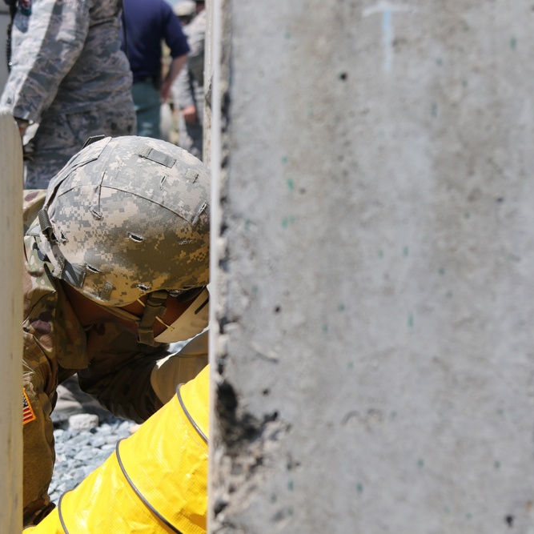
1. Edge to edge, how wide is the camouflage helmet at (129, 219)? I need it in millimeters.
241 millimeters.
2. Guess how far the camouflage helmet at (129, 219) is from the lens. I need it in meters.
1.723 meters.
